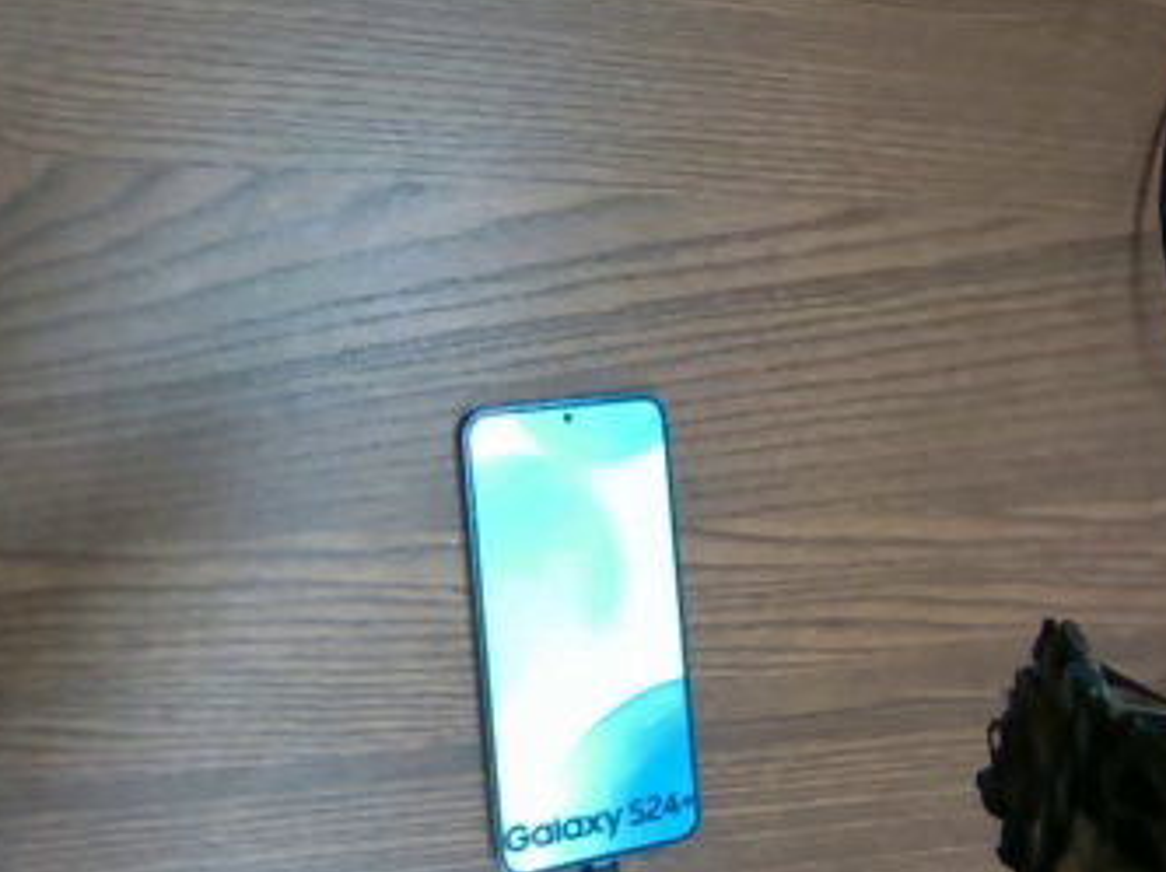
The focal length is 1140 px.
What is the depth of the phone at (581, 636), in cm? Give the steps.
Actual size ≈ 15.8 cm
Edge pixels: (562, 404), (601, 861)
Size in pixels = √((601 − 562)² + (861 − 404)²) = 459 px
Depth = focal length × actual size ÷ size in pixels = 1140 × 15.8 ÷ 459 = 39.2 cm
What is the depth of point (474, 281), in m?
0.40
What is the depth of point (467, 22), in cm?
40.3
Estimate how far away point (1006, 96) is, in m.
0.47
